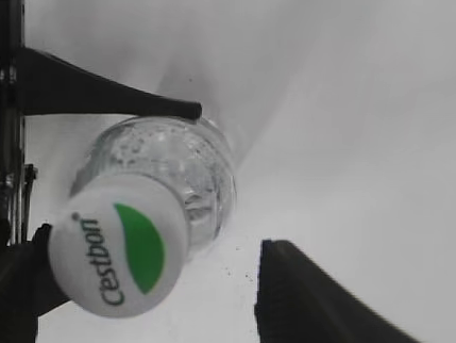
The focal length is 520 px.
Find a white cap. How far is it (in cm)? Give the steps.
Pixel: (119, 240)
Edge pixels: (81, 305), (160, 182)
Apparent size = √((160 − 81)² + (305 − 182)²) = 146 px
True size ≈ 3.3 cm
Distance from the camera = focal length × true size ÷ apparent size = 520 × 3.3 ÷ 146 = 11.8 cm
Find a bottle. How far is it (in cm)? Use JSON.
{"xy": [152, 200], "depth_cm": 11.6}
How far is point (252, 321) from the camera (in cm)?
29.5
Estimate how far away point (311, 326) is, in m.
0.088
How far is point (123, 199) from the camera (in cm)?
11.3
